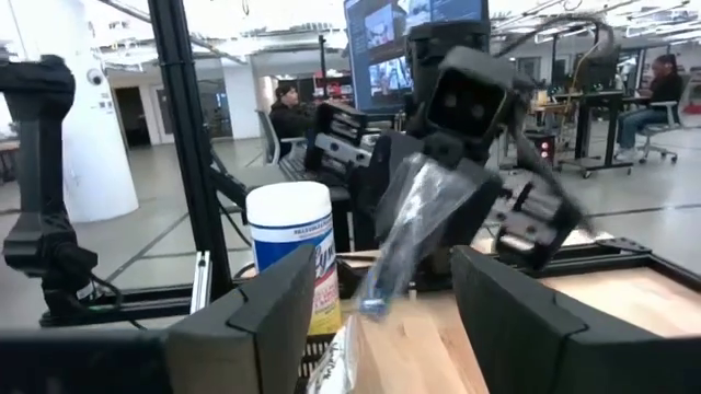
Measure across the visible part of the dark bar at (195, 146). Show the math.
Real size ≈ 4.6 cm
Endpoints: (176, 151), (209, 144)
Size in pixels = sqrt((209 - 176)^2 + (151 - 144)^2) = 34 px
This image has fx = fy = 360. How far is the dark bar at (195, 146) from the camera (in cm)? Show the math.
Depth = focal length * real size / size in pixels = 360 * 4.6 / 34 = 48.7 cm
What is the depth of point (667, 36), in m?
4.701
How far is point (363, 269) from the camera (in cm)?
62.1
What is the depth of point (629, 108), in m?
4.698
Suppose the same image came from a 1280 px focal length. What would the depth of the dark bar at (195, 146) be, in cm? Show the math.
Depth = focal length * real size / size in pixels = 1280 * 4.6 / 34 = 173.2 cm
